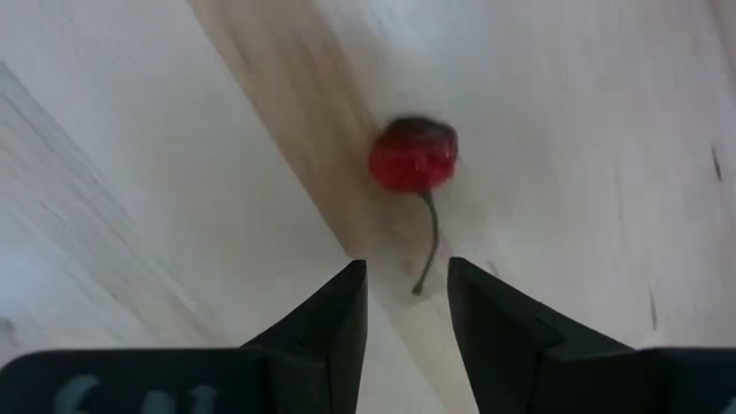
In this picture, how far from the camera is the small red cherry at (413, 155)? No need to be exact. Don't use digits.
Ninety-one millimetres.

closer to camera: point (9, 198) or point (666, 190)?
Point (9, 198).

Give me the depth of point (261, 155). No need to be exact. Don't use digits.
One hundred two millimetres.

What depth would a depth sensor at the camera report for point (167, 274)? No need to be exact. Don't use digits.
One hundred eleven millimetres.

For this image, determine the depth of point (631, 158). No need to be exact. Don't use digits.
One hundred fifteen millimetres.

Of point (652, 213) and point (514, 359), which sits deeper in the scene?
Point (652, 213).

